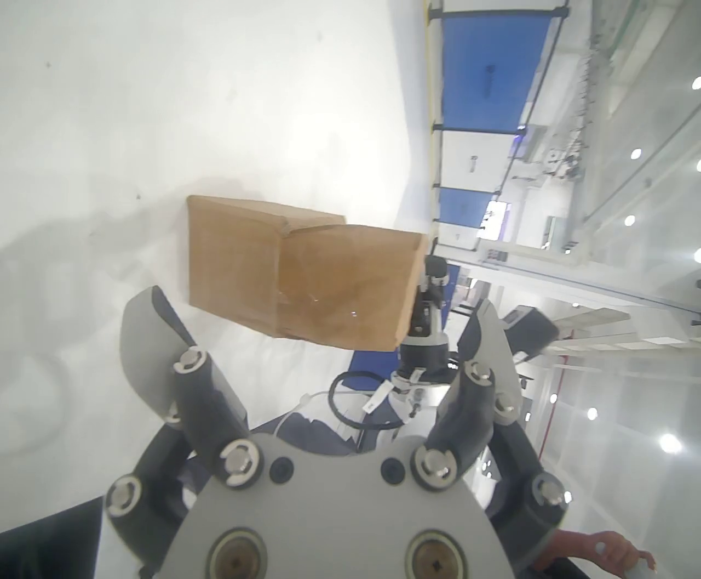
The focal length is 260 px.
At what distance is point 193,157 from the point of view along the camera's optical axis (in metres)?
0.167

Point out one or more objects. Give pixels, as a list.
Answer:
- carton [295, 280]

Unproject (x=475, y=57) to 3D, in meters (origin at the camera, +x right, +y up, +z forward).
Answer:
(1.406, 2.415, 2.569)

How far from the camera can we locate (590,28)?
4.234 meters

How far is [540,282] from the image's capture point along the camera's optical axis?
5.943m

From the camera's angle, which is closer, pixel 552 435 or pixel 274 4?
pixel 274 4

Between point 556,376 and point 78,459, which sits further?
point 556,376

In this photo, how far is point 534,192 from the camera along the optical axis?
663.3 centimetres

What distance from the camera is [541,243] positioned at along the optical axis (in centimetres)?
652.3

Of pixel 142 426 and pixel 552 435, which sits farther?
pixel 552 435

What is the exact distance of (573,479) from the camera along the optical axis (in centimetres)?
548.5

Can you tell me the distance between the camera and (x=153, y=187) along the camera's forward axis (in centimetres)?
15.0

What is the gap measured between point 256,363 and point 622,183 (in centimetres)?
758.4

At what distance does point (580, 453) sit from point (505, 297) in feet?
13.715

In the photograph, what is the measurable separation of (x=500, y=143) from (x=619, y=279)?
4.585 metres

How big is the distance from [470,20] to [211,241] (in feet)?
11.481

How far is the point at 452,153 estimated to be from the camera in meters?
3.954

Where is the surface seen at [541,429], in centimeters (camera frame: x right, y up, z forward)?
(601.9, -417.9, 749.1)
